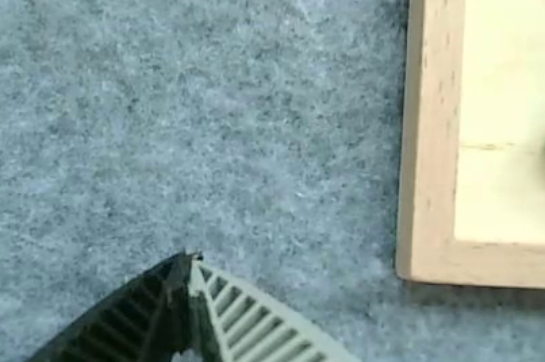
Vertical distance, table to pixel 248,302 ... 2 centimeters
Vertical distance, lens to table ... 13 centimeters
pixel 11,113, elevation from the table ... 0 centimeters
